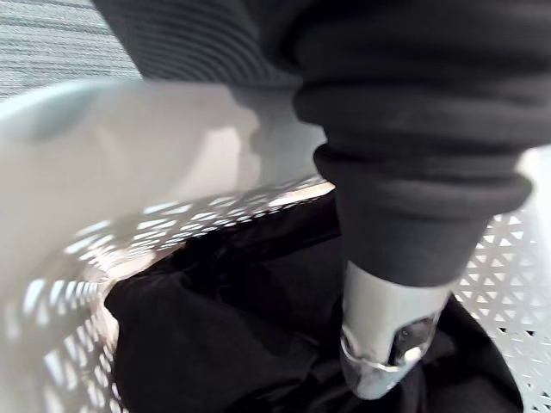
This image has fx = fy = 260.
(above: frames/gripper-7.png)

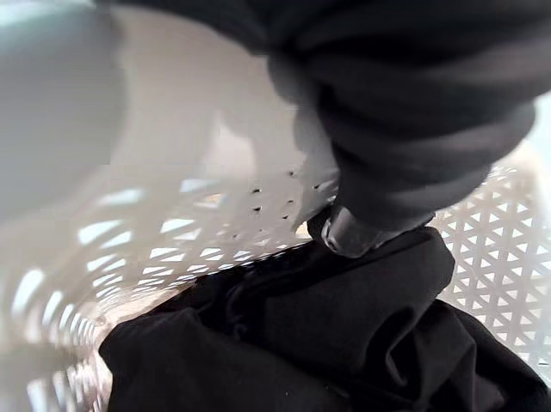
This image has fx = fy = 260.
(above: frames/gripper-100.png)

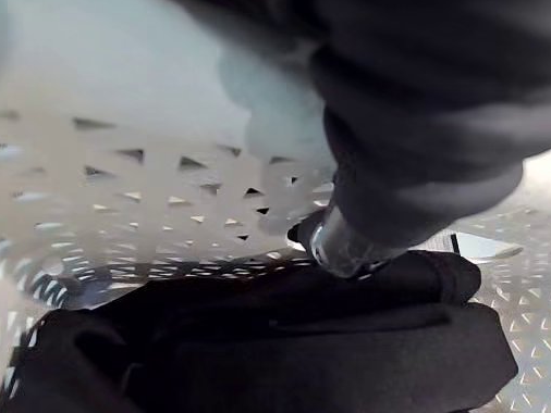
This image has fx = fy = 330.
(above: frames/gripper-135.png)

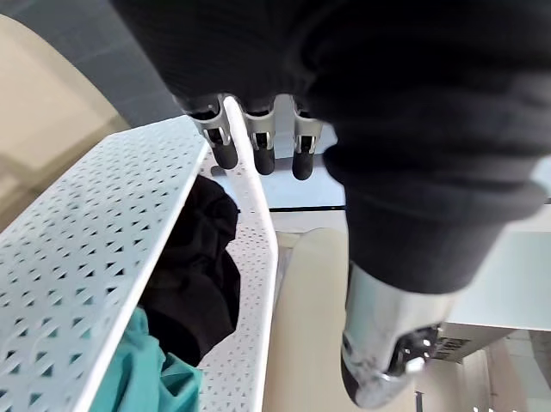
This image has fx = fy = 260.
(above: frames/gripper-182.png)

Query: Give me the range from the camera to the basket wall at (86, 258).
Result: ~12.0 cm.
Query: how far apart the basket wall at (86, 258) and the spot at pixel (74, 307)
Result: ~2.8 cm.
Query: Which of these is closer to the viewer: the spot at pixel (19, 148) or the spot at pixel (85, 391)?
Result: The spot at pixel (85, 391).
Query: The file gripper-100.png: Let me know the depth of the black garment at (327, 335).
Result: ~11.1 cm.
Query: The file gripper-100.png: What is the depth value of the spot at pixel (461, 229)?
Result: ~20.5 cm.
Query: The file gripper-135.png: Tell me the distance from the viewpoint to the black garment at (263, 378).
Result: ~11.9 cm.
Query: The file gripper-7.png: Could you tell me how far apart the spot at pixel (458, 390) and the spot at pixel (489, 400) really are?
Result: ~1.6 cm.
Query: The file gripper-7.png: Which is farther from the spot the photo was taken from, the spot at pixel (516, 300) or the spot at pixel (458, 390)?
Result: The spot at pixel (516, 300).
